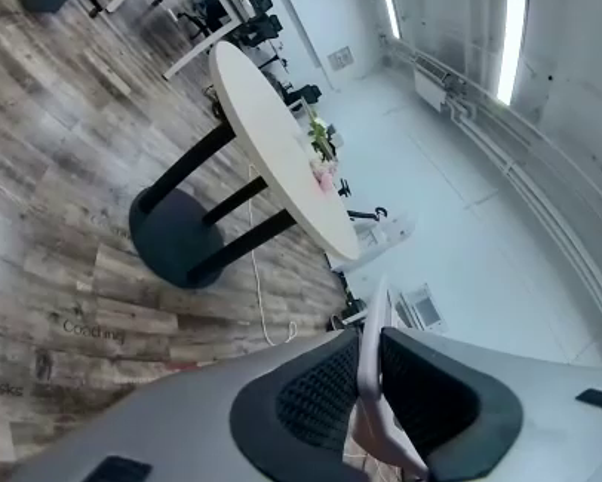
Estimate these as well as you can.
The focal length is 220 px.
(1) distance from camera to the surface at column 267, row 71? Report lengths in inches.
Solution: About 182.4 inches.
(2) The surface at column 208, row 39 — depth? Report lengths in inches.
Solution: About 55.4 inches from the camera.
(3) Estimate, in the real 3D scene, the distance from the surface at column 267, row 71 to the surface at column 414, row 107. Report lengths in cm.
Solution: The distance is about 354.1 centimeters.
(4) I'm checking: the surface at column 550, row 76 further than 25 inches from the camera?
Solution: yes
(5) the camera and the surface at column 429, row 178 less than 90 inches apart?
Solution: no
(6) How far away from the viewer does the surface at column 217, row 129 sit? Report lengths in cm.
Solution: Around 85.4 centimeters.
